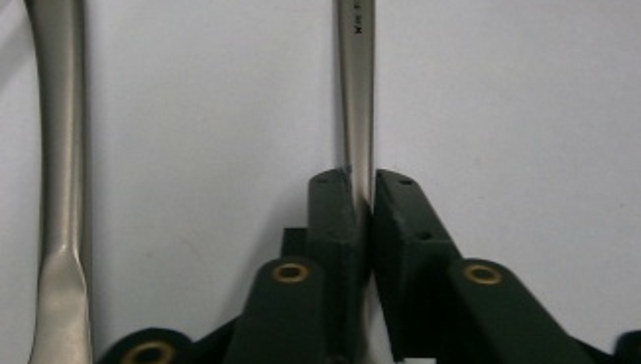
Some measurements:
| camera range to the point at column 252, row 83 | 0.13 m. |
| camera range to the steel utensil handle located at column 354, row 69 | 0.13 m. |
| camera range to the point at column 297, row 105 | 0.13 m. |
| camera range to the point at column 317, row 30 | 0.14 m. |
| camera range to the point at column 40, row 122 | 0.12 m. |
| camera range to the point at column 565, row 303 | 0.11 m. |
